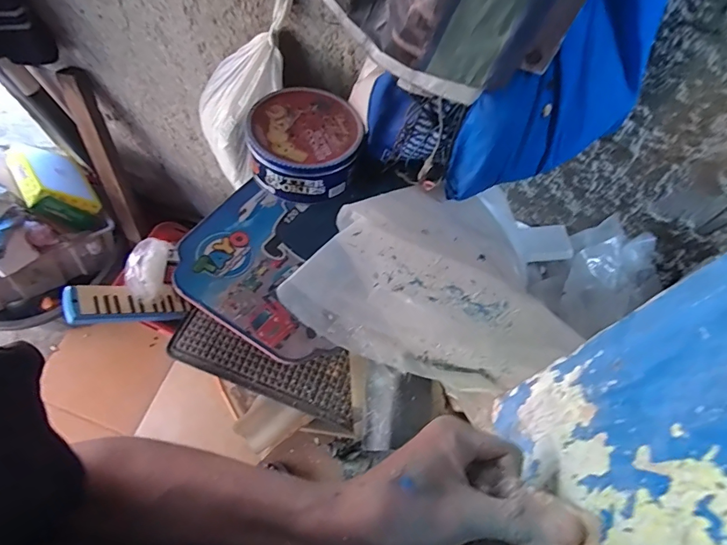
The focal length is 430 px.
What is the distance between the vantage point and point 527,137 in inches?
23.58

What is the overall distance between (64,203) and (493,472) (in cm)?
148.9

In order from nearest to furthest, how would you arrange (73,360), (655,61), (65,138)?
(655,61) < (65,138) < (73,360)

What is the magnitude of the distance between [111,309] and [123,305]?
1.22 inches

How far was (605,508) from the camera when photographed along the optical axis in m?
0.188

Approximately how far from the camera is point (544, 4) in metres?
0.396

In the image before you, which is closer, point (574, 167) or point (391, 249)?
point (391, 249)

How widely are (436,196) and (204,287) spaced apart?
0.385 metres

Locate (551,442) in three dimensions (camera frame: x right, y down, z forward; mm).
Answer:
(117, 105, 267)

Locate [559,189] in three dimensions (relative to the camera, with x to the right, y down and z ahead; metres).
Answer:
(0.401, -0.169, 0.880)

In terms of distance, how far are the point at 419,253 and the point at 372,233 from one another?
0.068 m

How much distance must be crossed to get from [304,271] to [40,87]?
1182 millimetres

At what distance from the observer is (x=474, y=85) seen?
19.57 inches

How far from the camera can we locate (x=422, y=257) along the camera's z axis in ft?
1.738

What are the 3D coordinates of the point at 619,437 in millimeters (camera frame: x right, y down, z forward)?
(114, 74, 193)

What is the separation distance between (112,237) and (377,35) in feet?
4.050

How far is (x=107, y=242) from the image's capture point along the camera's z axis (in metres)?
1.393

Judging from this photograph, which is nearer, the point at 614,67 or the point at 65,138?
the point at 614,67

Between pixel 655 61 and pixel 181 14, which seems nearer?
pixel 655 61

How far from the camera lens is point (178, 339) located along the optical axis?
2.388 ft

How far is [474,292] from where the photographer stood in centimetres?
48.9

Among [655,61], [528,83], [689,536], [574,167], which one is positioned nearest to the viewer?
[689,536]

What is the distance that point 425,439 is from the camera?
0.253 m
